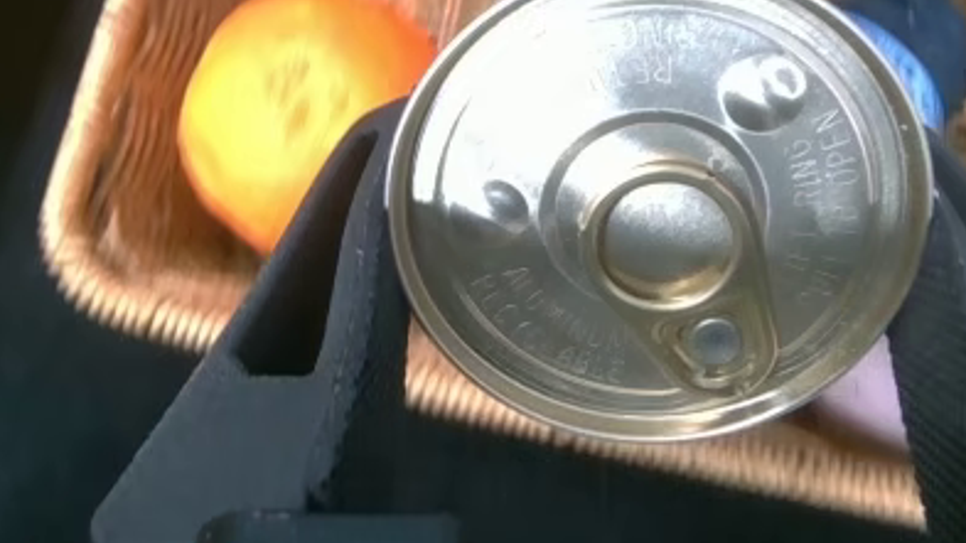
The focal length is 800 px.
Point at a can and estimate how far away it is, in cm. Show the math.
Location: (664, 190)
Opposite edges: (475, 381), (840, 16)
Apparent span = √((840 - 475)² + (381 - 16)²) = 516 px
Physical span ≈ 6.1 cm
Distance from the camera = focal length × physical span / apparent span = 800 × 6.1 / 516 = 9.5 cm
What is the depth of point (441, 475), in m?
0.246
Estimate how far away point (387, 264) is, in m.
0.096
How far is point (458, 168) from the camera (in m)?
0.094
